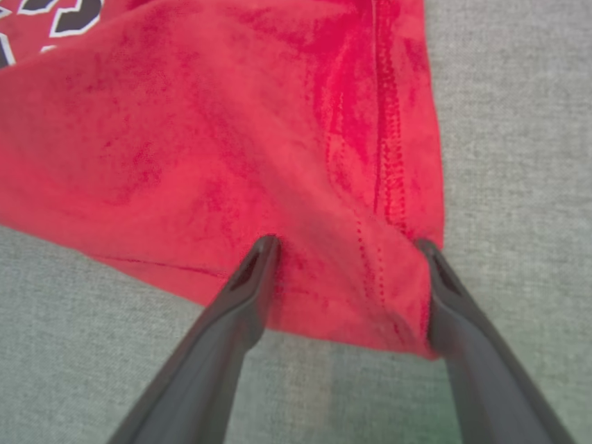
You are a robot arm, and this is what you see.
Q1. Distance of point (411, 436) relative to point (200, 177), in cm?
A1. 9.9

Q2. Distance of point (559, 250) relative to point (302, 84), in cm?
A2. 9.3

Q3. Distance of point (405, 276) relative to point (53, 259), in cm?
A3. 12.6

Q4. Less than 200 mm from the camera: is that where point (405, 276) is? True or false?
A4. True.

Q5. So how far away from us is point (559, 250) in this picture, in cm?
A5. 8.3

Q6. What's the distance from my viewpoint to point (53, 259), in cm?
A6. 13.5

